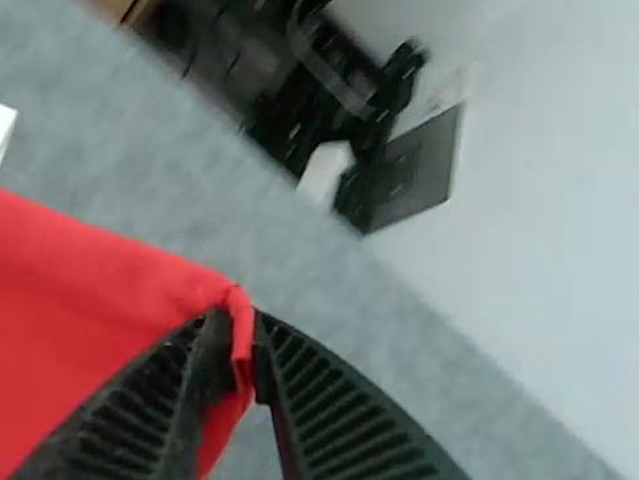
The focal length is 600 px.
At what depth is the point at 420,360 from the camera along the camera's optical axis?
34.6 cm

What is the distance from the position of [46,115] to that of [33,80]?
16mm

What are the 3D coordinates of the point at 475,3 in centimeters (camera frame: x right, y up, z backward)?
(34.0, 51.5, -134.5)

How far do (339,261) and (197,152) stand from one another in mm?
97

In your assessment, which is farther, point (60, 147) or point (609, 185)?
point (609, 185)

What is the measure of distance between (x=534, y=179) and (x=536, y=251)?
13.6cm

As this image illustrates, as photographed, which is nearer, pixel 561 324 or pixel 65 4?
pixel 65 4

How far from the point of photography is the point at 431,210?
107.1 centimetres

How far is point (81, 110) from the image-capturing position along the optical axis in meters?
0.251

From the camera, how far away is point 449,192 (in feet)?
3.458

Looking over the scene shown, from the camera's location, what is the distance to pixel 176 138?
27.9 centimetres

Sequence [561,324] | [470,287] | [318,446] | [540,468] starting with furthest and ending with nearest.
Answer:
[470,287], [561,324], [540,468], [318,446]

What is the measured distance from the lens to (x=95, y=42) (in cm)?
26.6

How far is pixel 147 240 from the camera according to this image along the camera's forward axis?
253 mm

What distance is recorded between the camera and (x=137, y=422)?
0.095 m

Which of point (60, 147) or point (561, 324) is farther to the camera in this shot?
point (561, 324)

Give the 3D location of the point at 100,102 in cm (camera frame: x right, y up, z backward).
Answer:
(-9.6, 6.0, -25.9)

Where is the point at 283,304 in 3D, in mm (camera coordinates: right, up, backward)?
(-18, -32, -291)

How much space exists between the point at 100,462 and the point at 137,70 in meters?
0.227

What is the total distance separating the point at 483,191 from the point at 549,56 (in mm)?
270

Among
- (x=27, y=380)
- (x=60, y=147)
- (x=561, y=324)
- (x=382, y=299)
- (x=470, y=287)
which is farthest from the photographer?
(x=470, y=287)

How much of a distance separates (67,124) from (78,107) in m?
0.010

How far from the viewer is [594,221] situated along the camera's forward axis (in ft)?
2.595
